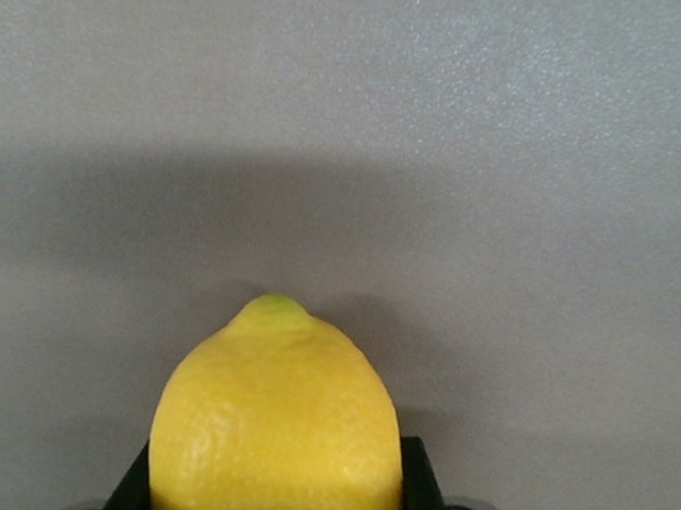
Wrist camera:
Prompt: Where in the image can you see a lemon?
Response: (274, 460)

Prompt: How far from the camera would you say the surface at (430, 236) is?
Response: 163mm

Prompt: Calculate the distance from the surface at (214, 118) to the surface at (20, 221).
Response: 65mm

